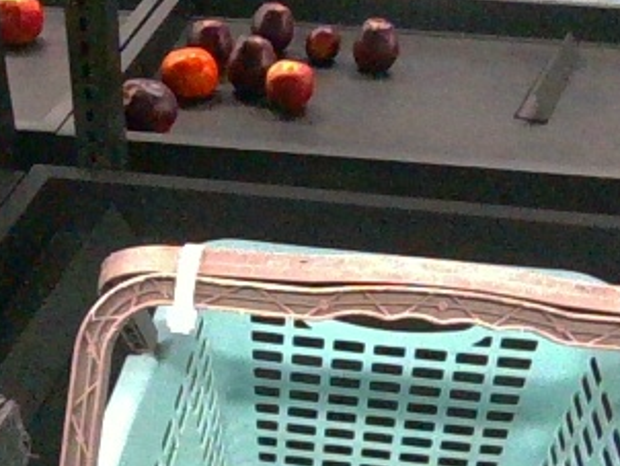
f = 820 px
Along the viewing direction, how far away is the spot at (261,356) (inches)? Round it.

Approx. 22 inches.

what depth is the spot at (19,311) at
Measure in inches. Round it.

Approx. 30 inches.

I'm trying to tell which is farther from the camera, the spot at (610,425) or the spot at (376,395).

The spot at (376,395).

